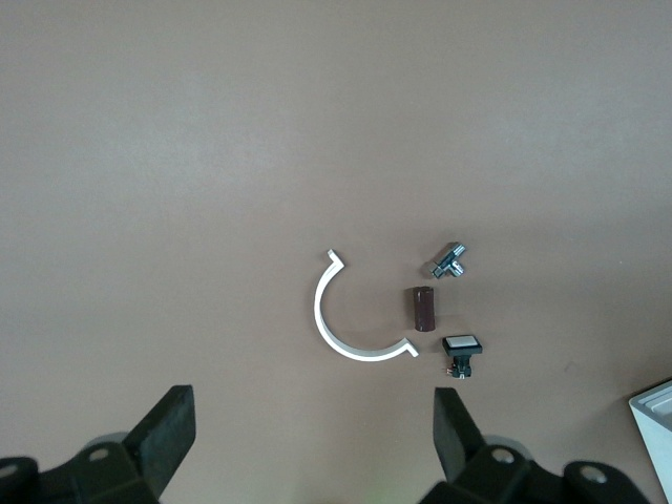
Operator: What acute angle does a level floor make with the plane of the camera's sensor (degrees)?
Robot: 9
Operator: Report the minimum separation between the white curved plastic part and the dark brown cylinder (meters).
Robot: 0.021
